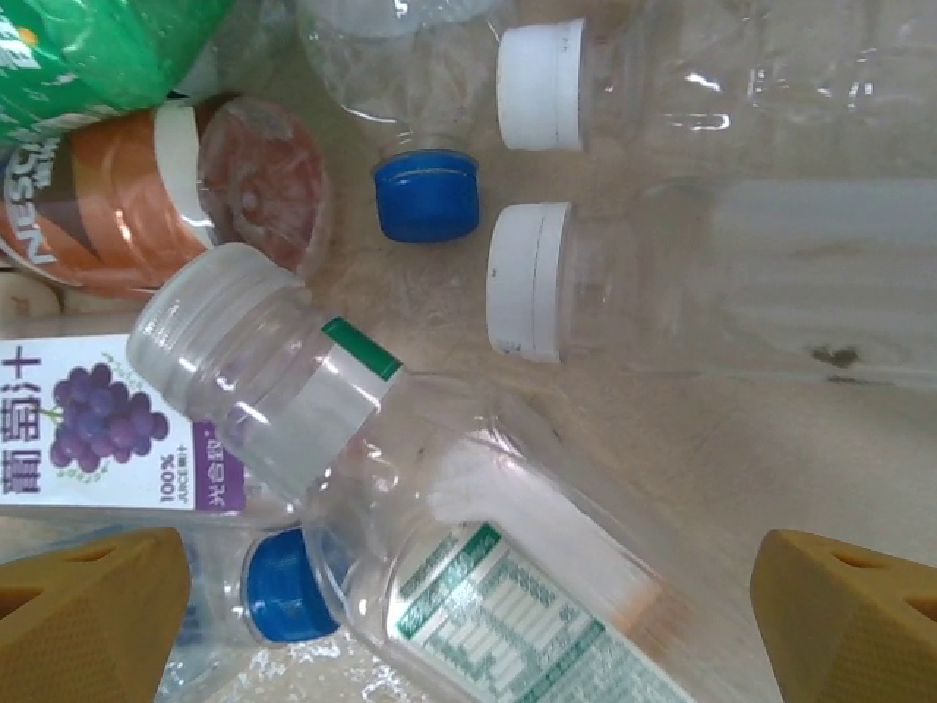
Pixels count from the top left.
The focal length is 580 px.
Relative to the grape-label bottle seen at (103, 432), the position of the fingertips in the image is lower.
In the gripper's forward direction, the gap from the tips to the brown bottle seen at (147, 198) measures 3.0 inches.
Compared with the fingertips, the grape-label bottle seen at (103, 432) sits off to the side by 4.5 inches left.
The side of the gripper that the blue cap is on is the left.
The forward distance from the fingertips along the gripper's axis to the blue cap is 3.9 inches.
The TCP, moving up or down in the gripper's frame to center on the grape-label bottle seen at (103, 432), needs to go 1.2 inches down.
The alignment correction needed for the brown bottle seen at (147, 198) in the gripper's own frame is 3.2 inches left and 1.6 inches up.
